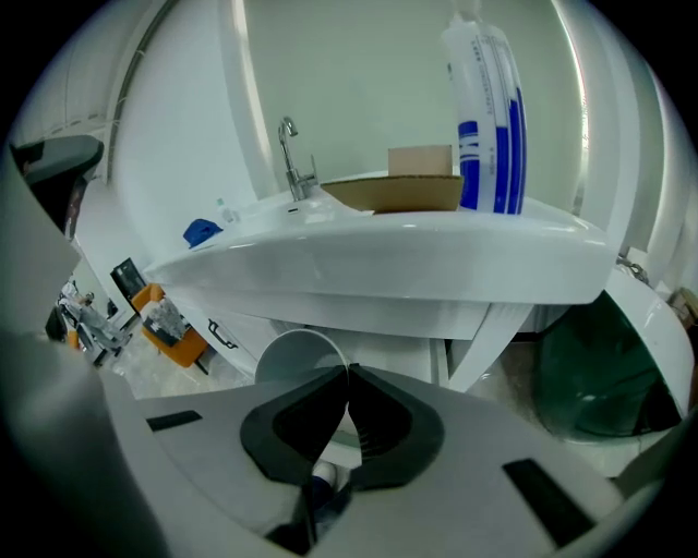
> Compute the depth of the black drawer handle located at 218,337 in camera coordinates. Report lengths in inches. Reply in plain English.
From the look of it, the black drawer handle located at 218,337 is 16.4 inches from the camera.
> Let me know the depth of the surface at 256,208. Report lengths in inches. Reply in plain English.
The picture puts the surface at 256,208 at a depth of 25.3 inches.
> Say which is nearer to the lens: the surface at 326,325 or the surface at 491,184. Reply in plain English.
Of the surface at 491,184 and the surface at 326,325, the one nearer the lens is the surface at 491,184.
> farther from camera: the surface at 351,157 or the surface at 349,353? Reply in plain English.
Of the surface at 351,157 and the surface at 349,353, the more remote from the camera is the surface at 351,157.
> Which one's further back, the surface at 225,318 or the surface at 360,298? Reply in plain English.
Out of the surface at 225,318 and the surface at 360,298, the one further from the camera is the surface at 225,318.
